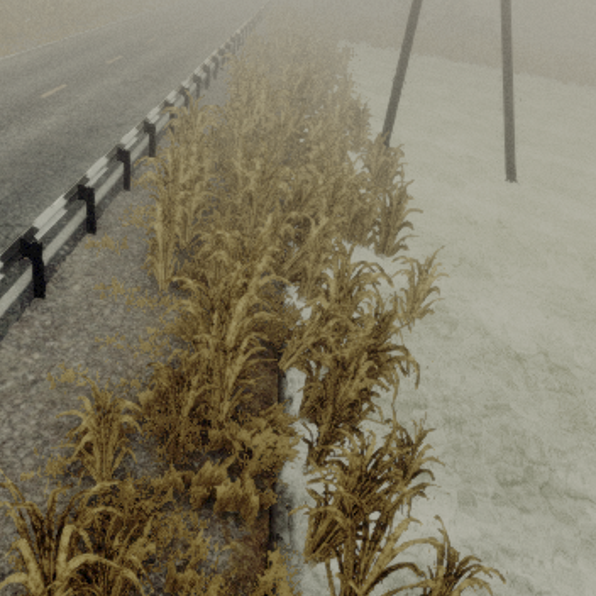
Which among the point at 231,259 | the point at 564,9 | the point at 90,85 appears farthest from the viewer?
the point at 564,9

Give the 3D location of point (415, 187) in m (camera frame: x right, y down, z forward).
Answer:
(3.34, -3.25, 15.22)

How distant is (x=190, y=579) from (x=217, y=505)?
719 millimetres

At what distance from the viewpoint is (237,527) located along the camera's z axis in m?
5.43

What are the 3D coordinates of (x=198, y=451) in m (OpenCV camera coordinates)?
(-1.05, 1.55, 5.98)

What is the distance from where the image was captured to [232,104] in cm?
1250

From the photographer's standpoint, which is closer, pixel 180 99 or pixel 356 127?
pixel 356 127

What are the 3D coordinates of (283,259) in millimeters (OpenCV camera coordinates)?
(-276, -760, 9903)

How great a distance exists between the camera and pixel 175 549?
5.10 m

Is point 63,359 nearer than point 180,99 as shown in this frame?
Yes

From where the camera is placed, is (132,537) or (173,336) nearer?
(132,537)

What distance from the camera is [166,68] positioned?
20449mm

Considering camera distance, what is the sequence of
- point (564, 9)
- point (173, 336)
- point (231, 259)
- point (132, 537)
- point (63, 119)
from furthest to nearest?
point (564, 9), point (63, 119), point (173, 336), point (231, 259), point (132, 537)

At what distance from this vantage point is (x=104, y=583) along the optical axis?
4.02 m

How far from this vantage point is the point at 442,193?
49.4 feet

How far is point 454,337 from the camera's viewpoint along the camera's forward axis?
9.27 meters

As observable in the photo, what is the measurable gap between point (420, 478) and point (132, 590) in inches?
135

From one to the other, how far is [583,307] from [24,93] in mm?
15413

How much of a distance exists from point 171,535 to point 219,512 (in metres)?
0.51

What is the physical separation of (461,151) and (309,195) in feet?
39.4

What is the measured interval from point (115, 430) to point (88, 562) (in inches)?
48.4

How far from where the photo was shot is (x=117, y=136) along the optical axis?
13153 mm

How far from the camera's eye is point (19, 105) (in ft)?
45.7
